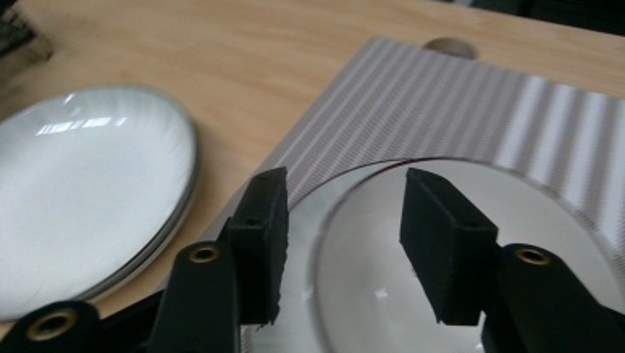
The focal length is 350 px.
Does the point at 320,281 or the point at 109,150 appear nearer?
the point at 320,281

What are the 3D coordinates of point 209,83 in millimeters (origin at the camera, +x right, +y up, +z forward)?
(-98, 89, 335)

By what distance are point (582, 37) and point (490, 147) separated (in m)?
0.177

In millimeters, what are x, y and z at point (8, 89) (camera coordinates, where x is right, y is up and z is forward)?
(-309, 89, 355)

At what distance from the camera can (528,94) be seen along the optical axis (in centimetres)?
29.0

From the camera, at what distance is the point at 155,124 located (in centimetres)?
27.0

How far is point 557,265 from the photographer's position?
0.220 ft

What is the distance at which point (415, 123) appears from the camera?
11.05 inches

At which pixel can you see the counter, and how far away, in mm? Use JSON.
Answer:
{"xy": [212, 62], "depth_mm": 354}

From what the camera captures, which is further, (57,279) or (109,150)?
(109,150)

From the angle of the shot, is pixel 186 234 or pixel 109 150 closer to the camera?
pixel 186 234

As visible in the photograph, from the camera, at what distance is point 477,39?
1.118 feet

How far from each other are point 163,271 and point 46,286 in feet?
0.216

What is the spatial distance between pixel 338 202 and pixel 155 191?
0.480 ft

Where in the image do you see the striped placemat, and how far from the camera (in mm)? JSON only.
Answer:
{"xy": [454, 116], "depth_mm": 281}

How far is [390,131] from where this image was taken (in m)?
0.278

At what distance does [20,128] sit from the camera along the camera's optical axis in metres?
0.268

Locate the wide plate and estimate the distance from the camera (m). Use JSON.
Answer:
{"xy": [73, 199], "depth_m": 0.248}

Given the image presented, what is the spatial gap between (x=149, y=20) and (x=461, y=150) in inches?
14.94

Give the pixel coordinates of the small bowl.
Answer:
(381, 255)

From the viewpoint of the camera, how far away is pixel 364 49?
0.346 metres
